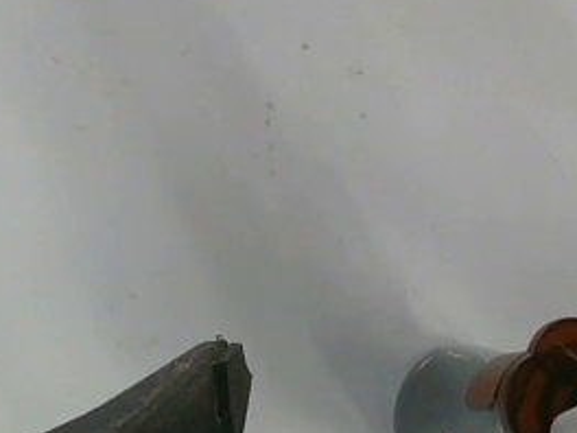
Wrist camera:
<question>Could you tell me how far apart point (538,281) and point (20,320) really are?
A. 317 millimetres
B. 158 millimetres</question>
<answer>A</answer>
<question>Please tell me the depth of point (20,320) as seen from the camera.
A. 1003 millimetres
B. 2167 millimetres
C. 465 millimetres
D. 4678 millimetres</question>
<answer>C</answer>
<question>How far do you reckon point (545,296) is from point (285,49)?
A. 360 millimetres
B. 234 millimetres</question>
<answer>B</answer>
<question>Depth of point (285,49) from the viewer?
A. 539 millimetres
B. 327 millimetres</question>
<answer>A</answer>
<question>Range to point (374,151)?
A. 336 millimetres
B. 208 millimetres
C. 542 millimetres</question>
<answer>C</answer>
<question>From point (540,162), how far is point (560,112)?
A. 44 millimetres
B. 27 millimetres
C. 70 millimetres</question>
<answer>A</answer>
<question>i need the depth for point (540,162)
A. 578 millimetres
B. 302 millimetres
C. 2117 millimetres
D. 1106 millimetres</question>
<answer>A</answer>
